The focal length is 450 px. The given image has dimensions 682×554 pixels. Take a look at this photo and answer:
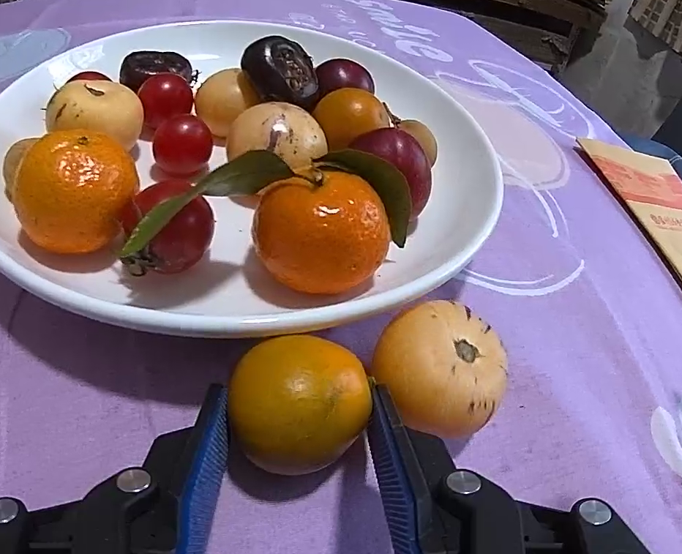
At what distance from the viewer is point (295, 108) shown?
18.1 centimetres

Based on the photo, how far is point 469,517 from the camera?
69 mm

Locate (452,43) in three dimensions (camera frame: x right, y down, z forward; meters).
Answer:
(0.139, -0.279, 0.479)

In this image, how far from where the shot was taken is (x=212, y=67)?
26.6 cm

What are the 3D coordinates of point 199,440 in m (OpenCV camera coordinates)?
(-0.030, 0.036, 0.090)

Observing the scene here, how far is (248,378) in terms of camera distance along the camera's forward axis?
0.11 m

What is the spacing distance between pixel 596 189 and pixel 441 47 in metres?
0.26

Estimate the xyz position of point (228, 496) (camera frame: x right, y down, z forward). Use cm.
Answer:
(-3.1, 6.3, 11.6)

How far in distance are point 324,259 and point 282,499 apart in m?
0.07

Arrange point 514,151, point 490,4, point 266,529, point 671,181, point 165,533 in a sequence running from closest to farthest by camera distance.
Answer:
1. point 165,533
2. point 266,529
3. point 514,151
4. point 671,181
5. point 490,4

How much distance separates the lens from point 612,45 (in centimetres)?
131.0

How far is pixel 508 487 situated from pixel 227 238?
0.14 m

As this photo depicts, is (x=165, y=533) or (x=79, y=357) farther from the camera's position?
(x=79, y=357)

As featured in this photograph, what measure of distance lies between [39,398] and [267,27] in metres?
0.27

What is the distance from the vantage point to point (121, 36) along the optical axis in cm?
23.5

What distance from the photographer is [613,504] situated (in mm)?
134

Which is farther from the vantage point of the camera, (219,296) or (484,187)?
(484,187)

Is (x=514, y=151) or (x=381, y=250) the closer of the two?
(x=381, y=250)

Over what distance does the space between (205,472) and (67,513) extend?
31 mm

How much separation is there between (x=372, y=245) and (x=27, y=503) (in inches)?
5.30

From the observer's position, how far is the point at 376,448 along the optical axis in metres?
0.11

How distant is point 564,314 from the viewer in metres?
0.20

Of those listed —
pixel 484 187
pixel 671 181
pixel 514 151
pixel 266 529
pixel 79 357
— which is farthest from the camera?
pixel 671 181
